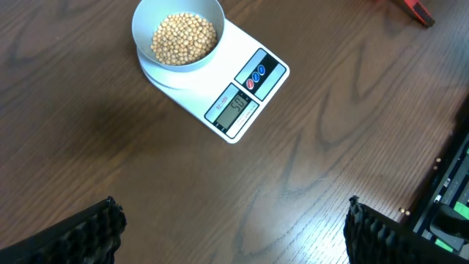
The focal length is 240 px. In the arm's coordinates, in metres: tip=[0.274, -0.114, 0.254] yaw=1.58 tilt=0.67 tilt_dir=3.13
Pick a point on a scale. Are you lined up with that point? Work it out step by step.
Scale: at (223, 92)
Going straight down, the gripper lands at: (232, 191)
Offset right in the image ≈ -0.014 m
Offset up in the image ≈ 0.145 m
Image right, in the arm's axes = (cos(yaw), sin(yaw)) = (cos(1.58), sin(1.58)) = (-0.009, 1.000)
Image up, in the arm's axes = (-sin(yaw), cos(yaw)) = (-1.000, -0.009)
Move = offset right · image right + offset up · image up = -0.014 · (-0.009, 1.000) + 0.145 · (-1.000, -0.009) = (-0.145, -0.015) m
Goal = tip + move = (0.274, -0.114) + (-0.145, -0.015) = (0.129, -0.129) m
Distance to move = √((-0.145)² + (-0.015)²) = 0.146 m
Lined up (within 0.02 m)? 0.146 ≥ 0.02, so no
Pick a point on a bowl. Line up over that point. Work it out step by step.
Bowl: at (147, 26)
Going straight down, the gripper lands at: (232, 191)
Offset right in the image ≈ -0.120 m
Offset up in the image ≈ 0.225 m
Image right, in the arm's axes = (cos(yaw), sin(yaw)) = (cos(1.58), sin(1.58)) = (-0.009, 1.000)
Image up, in the arm's axes = (-sin(yaw), cos(yaw)) = (-1.000, -0.009)
Move = offset right · image right + offset up · image up = -0.120 · (-0.009, 1.000) + 0.225 · (-1.000, -0.009) = (-0.224, -0.122) m
Goal = tip + move = (0.274, -0.114) + (-0.224, -0.122) = (0.050, -0.236) m
Distance to move = √((-0.224)² + (-0.122)²) = 0.255 m
Lined up before moving (within 0.02 m)? 0.255 ≥ 0.02, so no
